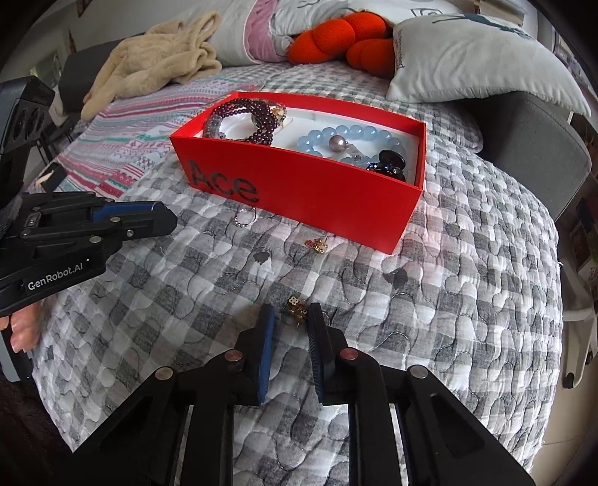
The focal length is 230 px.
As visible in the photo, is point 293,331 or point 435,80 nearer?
point 293,331

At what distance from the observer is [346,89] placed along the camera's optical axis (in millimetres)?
348

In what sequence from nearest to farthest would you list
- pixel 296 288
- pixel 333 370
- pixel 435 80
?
pixel 333 370 < pixel 296 288 < pixel 435 80

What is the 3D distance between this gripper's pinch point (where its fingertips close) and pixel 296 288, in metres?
0.016

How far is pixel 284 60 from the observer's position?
2.024 feet

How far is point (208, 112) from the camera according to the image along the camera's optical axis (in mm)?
169

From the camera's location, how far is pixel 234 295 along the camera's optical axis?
0.133 meters

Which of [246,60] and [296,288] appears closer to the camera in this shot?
[296,288]

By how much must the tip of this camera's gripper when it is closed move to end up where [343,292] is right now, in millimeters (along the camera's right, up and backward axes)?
(29, 14, 0)

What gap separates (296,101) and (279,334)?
0.610 feet

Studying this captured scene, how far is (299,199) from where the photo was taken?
142 millimetres

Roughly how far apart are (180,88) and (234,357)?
2.531 feet

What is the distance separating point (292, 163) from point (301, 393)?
0.121m

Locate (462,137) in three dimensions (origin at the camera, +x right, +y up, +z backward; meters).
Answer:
(0.275, 0.185, -0.259)

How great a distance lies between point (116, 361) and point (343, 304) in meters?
0.152

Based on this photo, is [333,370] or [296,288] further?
[296,288]

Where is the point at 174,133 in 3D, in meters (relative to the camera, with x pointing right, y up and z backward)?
(-0.094, 0.095, -0.148)

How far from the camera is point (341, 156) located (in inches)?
5.61

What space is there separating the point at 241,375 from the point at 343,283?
0.083 meters

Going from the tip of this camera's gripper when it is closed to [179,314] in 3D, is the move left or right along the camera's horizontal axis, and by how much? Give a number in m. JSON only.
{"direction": "left", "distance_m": 0.071}

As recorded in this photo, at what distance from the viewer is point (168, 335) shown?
0.118 m

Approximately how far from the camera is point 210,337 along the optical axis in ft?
0.389

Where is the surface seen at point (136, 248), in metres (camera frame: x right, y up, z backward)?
(-0.125, 0.003, -0.154)

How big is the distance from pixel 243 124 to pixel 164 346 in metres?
0.192

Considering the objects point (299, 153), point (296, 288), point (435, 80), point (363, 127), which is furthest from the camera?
point (435, 80)

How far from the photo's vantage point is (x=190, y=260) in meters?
0.148

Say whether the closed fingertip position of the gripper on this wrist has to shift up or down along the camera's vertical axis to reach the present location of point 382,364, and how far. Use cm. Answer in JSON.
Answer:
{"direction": "down", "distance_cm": 2.2}
